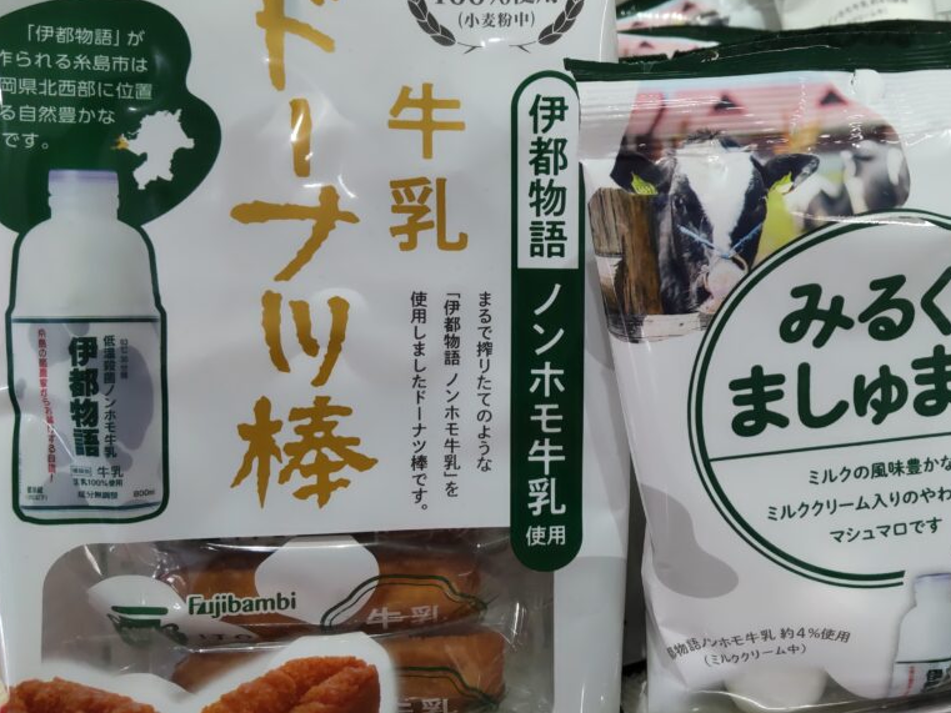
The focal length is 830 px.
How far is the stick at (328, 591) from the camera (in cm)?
23.5
